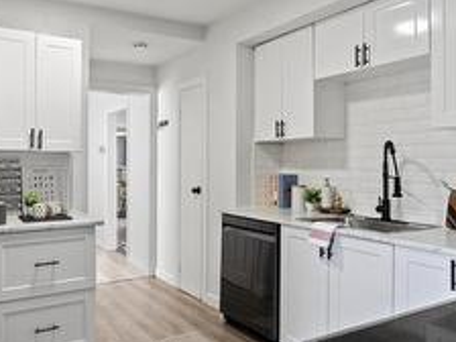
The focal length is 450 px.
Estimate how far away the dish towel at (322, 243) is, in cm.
269.7
